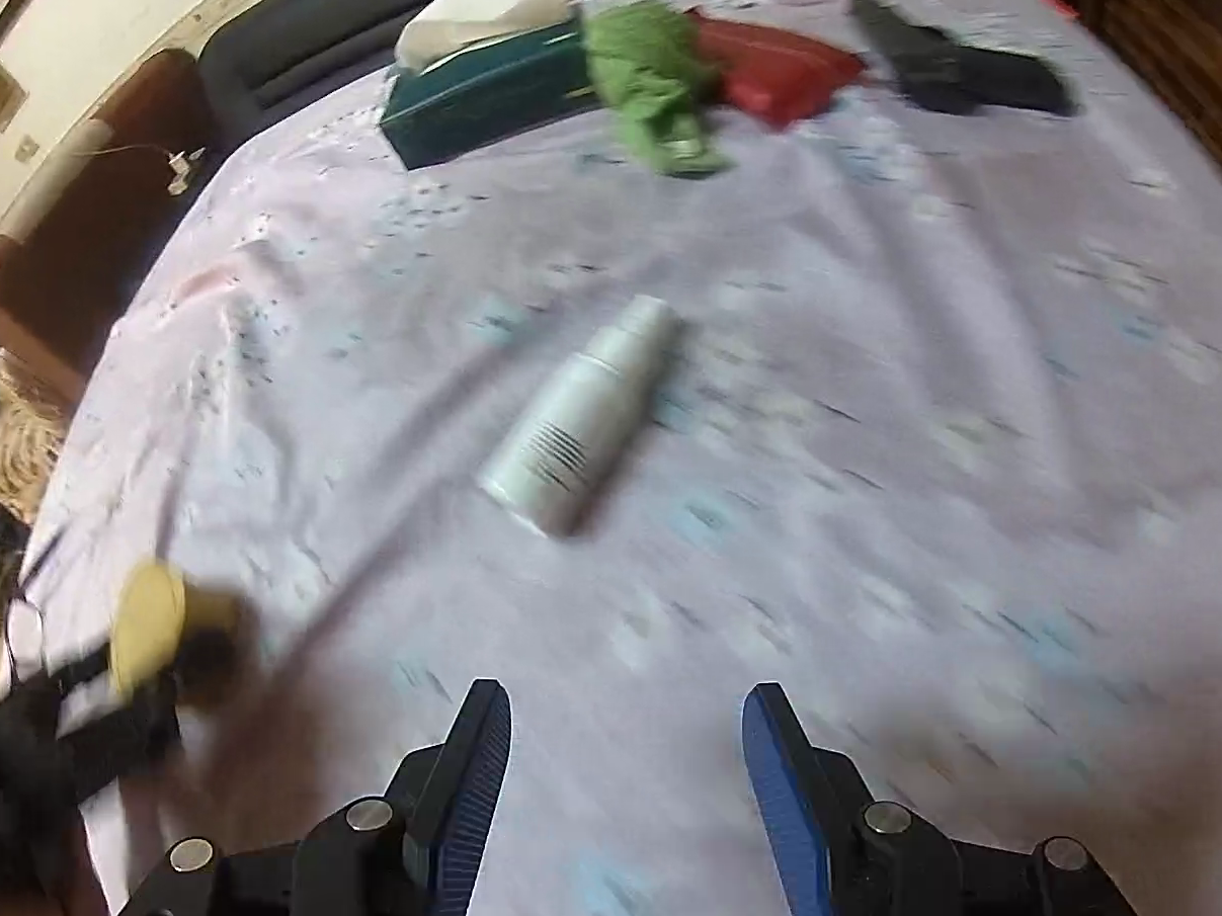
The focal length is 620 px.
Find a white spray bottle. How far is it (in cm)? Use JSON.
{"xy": [585, 424], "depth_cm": 20.7}
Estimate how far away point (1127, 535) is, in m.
0.156
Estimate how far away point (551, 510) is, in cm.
20.6
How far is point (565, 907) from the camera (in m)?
0.166
